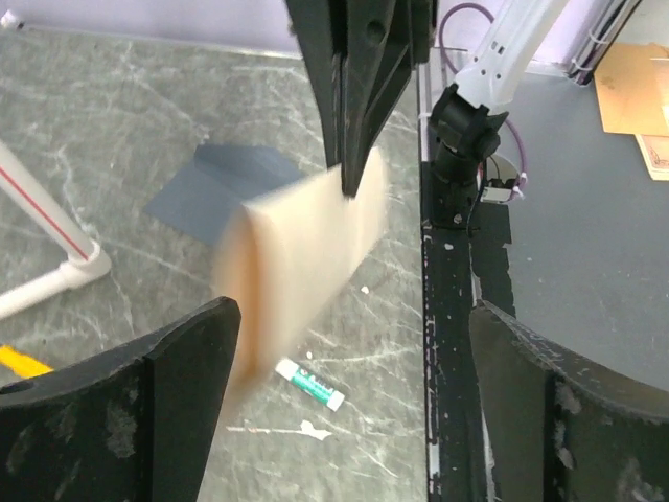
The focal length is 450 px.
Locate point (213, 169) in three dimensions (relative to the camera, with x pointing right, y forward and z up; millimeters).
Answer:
(-169, 655, 114)

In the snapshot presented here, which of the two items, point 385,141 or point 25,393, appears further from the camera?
point 385,141

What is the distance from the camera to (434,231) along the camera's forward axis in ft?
2.005

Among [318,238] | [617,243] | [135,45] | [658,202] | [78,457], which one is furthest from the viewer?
[135,45]

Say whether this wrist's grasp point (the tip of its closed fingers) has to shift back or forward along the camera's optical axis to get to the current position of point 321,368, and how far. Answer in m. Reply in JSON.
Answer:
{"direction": "forward", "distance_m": 0.369}

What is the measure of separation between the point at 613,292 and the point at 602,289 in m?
0.014

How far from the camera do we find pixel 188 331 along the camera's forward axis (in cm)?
11.3

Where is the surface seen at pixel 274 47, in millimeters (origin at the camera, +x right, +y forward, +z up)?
(-108, 833, 370)

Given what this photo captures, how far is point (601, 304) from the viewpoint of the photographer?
563 mm

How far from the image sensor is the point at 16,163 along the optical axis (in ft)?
1.292

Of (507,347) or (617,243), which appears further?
(617,243)

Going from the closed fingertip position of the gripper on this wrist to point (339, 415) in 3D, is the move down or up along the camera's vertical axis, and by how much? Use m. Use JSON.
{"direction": "down", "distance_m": 0.162}

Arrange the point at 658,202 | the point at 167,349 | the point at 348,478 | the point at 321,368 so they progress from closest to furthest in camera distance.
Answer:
the point at 167,349, the point at 348,478, the point at 321,368, the point at 658,202

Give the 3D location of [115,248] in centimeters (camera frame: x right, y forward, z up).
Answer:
(-27.3, 58.8, 0.3)

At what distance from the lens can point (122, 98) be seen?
2.355 ft

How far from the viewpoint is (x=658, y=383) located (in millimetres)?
513

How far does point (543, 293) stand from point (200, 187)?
19.02 inches

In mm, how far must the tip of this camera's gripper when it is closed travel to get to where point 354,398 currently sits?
382

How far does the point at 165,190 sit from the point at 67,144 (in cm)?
16.7

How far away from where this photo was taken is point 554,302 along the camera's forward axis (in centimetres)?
56.2

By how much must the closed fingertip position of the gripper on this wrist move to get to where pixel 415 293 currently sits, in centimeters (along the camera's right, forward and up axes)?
(9.8, 41.8, -3.5)

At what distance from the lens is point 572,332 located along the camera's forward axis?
0.543 metres

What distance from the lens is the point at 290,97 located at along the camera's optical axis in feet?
2.406

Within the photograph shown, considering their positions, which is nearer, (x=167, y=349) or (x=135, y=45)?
(x=167, y=349)

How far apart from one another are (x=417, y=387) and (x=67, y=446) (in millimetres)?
477

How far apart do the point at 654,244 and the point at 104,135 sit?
0.815 m

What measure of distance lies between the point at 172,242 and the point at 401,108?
0.409m
